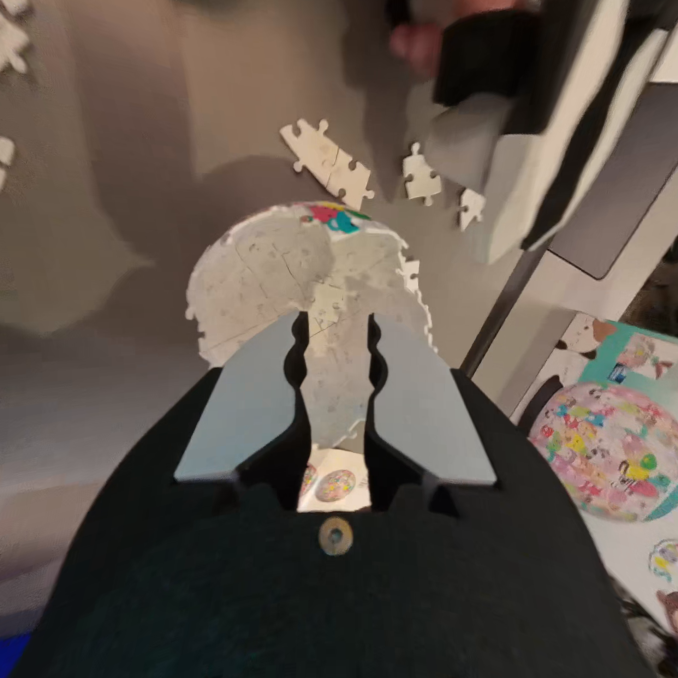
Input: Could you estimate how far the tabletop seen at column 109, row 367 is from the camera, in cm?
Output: Roughly 19.9 cm
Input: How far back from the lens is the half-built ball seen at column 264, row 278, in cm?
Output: Roughly 14.1 cm
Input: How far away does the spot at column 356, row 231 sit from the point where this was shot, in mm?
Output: Roughly 108 mm
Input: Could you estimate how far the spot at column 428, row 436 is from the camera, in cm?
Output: Roughly 7.1 cm
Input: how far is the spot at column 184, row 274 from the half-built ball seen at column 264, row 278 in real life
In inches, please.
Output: Roughly 3.3 in
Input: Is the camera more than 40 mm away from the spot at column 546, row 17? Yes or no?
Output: Yes
